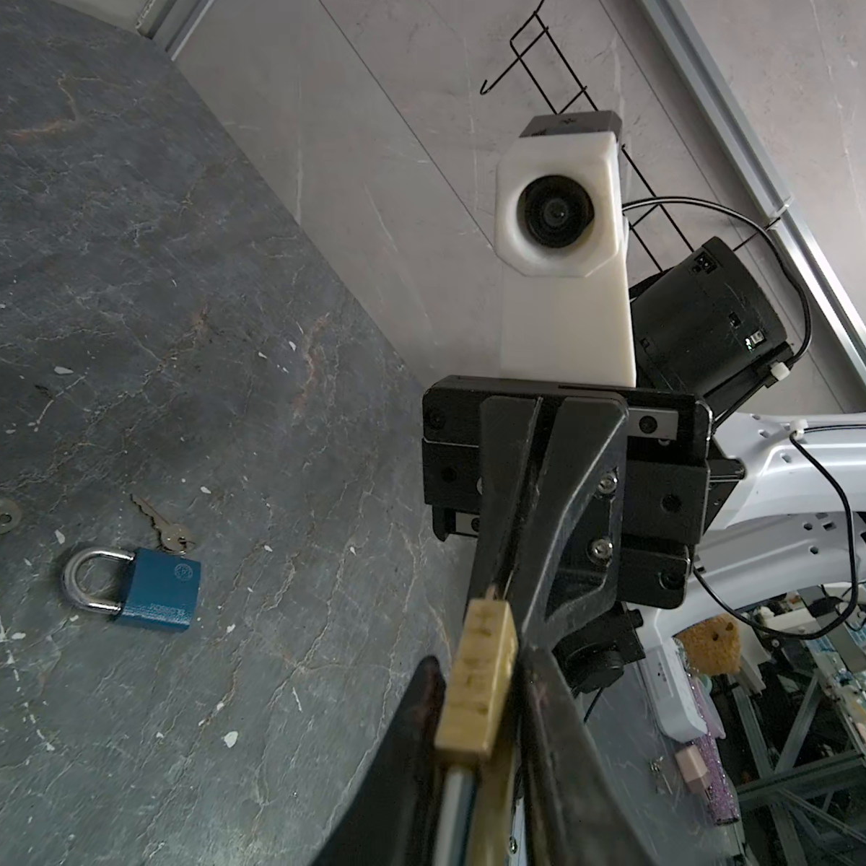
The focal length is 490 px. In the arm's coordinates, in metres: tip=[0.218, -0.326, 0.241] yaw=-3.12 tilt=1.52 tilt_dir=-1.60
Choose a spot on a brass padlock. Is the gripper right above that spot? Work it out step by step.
Brass padlock: at (478, 679)
Spot straight below the gripper: below the picture
Error right in the picture ≈ -0.013 m
Error up in the picture ≈ -0.010 m (measured parallel to the ground, though from here the point appears above the landing spot)
Picture right, in the arm's axes = (cos(yaw), sin(yaw)) = (cos(-3.12), sin(-3.12)) = (-1.000, -0.022)
Picture up, in the arm's axes = (-sin(yaw), cos(yaw)) = (0.022, -1.000)
Move = error right × picture right + error up × picture up = -0.013 × (-1.000, -0.022) + (-0.010) × (0.022, -1.000) = (0.013, 0.010) m
New position = tip + move = (0.218, -0.326) + (0.013, 0.010) = (0.231, -0.316) m
Distance to move = √(0.013² + 0.010²) = 0.016 m
Lined up (within 0.02 m)? 0.016 < 0.02, so yes
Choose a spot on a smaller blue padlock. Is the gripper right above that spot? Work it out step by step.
Smaller blue padlock: at (159, 589)
Spot straight below the gripper: below the picture
Error right in the picture ≈ -0.030 m
Error up in the picture ≈ 0.126 m
Picture right, in the arm's axes = (cos(yaw), sin(yaw)) = (cos(-3.12), sin(-3.12)) = (-1.000, -0.022)
Picture up, in the arm's axes = (-sin(yaw), cos(yaw)) = (0.022, -1.000)
Move = error right × picture right + error up × picture up = -0.030 × (-1.000, -0.022) + 0.126 × (0.022, -1.000) = (0.033, -0.125) m
New position = tip + move = (0.218, -0.326) + (0.033, -0.125) = (0.251, -0.451) m
Distance to move = √(0.033² + (-0.125)²) = 0.129 m
Lined up (within 0.02 m)? 0.129 ≥ 0.02, so no
